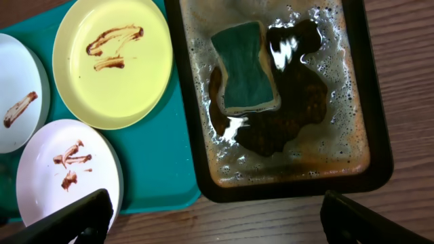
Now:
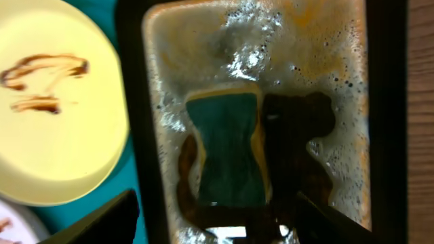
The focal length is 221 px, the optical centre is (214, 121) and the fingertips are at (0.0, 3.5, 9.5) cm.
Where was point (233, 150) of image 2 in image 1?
[246, 64]
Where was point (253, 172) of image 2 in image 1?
[262, 79]
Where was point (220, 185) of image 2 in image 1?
[239, 91]
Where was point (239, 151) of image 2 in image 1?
[251, 65]
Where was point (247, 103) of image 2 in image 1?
[252, 28]
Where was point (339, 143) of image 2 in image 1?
[327, 54]
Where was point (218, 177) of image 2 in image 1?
[237, 85]
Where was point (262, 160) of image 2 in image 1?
[269, 74]
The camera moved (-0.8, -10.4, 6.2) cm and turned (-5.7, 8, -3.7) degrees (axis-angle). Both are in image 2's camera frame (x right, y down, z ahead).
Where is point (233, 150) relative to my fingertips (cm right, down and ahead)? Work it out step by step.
Same point in image 1: (246, 64)
Lens distortion: small
Corrected for the turn = (246, 64) rotated by (5.7, -8, 3.7) degrees = (220, 42)
Parallax in y = 42 - 150 = -108 px
Pixels from centre = 42 - 121 = -79 px
Depth = (focal length · move down - pixels from centre · move ahead) / parallax = (221 · (-10.4) - (-79) · 6.2) / (-108) = (-2298.4 - (-489.8)) / (-108) = -1808.6 / (-108) = 16.7 cm
Right of the camera = (x - centre x) · depth / focal length = (233 - 214) · 16.7 / 221 = 1.4 cm
Down from the camera = (y - centre y) · depth / focal length = (150 - 121) · 16.7 / 221 = 2.2 cm
Offset = (right, down, depth) - fingertips = (1.4, 2.2, 16.7) - (0.0, 3.5, 9.5) = (1.4, -1.3, 7.2) cm
If I closed now, would that point be between the fingertips? no
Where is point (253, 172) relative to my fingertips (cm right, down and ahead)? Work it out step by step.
Same point in image 1: (262, 79)
Lens distortion: small
Corrected for the turn = (262, 79) rotated by (5.7, -8, 3.7) degrees = (234, 59)
Parallax in y = 59 - 172 = -113 px
Pixels from centre = 59 - 121 = -62 px
Depth = (focal length · move down - pixels from centre · move ahead) / parallax = (221 · (-10.4) - (-62) · 6.2) / (-113) = (-2298.4 - (-384.4)) / (-113) = -1914 / (-113) = 16.9 cm
Right of the camera = (x - centre x) · depth / focal length = (253 - 214) · 16.9 / 221 = 3.0 cm
Down from the camera = (y - centre y) · depth / focal length = (172 - 121) · 16.9 / 221 = 3.9 cm
Offset = (right, down, depth) - fingertips = (3.0, 3.9, 16.9) - (0.0, 3.5, 9.5) = (3.0, 0.4, 7.4) cm
If I closed now, would that point be between the fingertips? no
